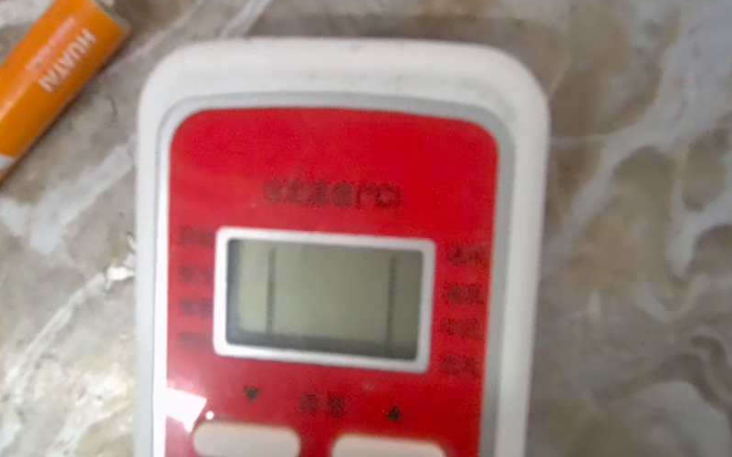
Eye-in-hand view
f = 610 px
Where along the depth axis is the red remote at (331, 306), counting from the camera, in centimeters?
7.6 centimeters.
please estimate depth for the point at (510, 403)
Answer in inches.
3.0 inches.
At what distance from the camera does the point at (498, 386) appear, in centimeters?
7.6 centimeters.
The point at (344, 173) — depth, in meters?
0.075 meters.
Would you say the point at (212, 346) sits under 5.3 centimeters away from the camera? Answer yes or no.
No.
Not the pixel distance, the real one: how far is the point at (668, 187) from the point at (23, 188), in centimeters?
9.9 centimeters.
